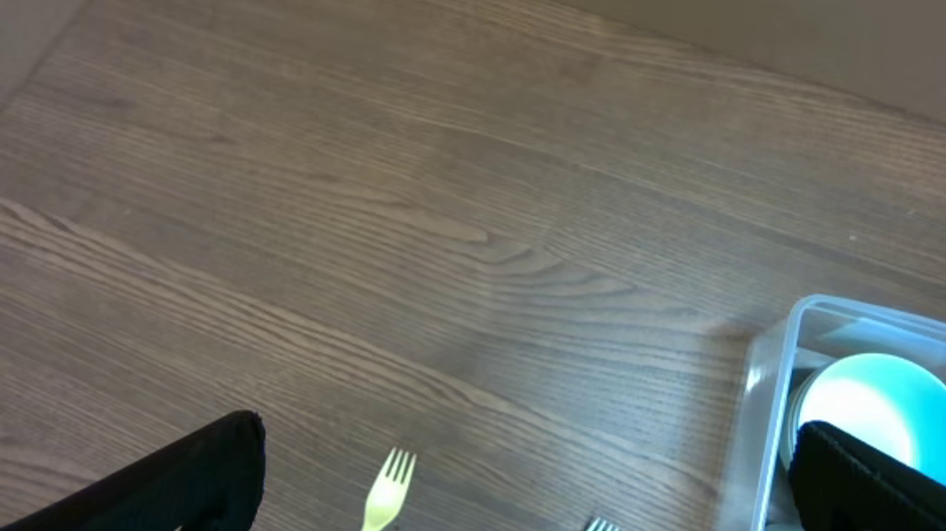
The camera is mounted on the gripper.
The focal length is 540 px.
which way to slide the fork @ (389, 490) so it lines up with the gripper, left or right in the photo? right
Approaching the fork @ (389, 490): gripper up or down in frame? down
